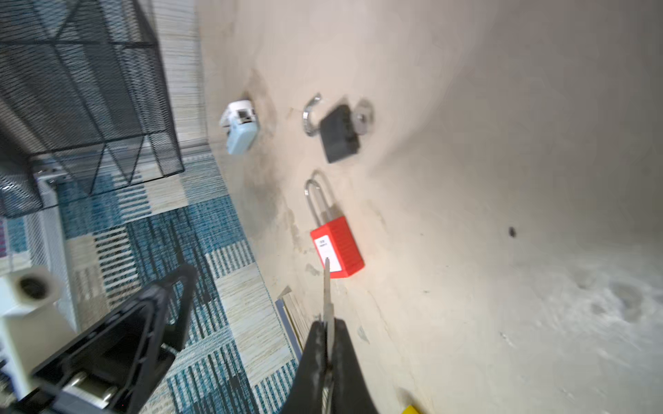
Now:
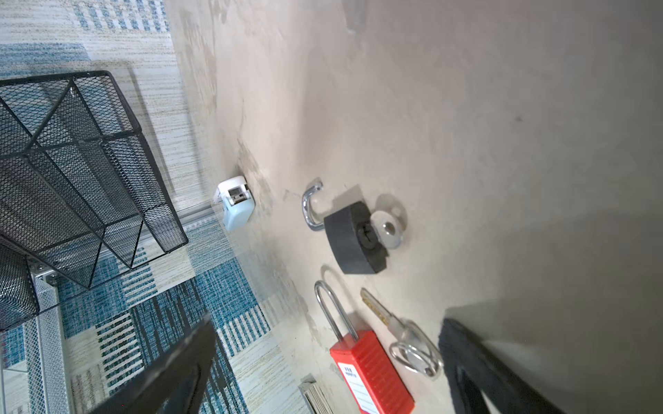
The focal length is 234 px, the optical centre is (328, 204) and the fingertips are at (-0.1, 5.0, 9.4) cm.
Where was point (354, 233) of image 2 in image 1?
[340, 125]
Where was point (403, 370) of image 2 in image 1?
[360, 239]
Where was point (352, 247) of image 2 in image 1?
[337, 136]
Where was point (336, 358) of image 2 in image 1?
[314, 236]
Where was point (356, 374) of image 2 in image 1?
[327, 242]
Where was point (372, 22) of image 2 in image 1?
out of view
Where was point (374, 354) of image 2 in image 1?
[342, 229]
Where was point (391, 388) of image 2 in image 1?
[351, 252]
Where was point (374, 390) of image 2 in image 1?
[339, 252]
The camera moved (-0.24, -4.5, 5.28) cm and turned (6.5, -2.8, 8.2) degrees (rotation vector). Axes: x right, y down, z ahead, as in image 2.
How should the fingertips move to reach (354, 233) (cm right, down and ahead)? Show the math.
In image 1: (340, 125)
Lens distortion: small, but non-square pixels can throw off triangulation
Depth ~ 10.5 cm
Right of the camera = (x - centre x) * depth / focal length = (354 - 328) * 10.5 / 234 = 1.2 cm
Down from the camera = (y - centre y) * depth / focal length = (233 - 204) * 10.5 / 234 = 1.3 cm
From the fingertips = (right, down, depth) - fingertips = (1.2, 1.3, 10.5) - (-0.1, 5.0, 9.4) = (1.3, -3.7, 1.1) cm
If I closed now, would that point be between the fingertips? no
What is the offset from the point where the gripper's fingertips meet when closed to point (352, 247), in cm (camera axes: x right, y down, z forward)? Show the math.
In image 1: (337, 136)
Lens distortion: small, but non-square pixels can throw off triangulation
Depth ~ 10.9 cm
Right of the camera = (x - centre x) * depth / focal length = (352 - 328) * 10.9 / 234 = 1.1 cm
Down from the camera = (y - centre y) * depth / focal length = (247 - 204) * 10.9 / 234 = 2.0 cm
From the fingertips = (right, down, depth) - fingertips = (1.1, 2.0, 10.9) - (-0.1, 5.0, 9.4) = (1.2, -3.0, 1.5) cm
If I closed now, would that point be between the fingertips? no
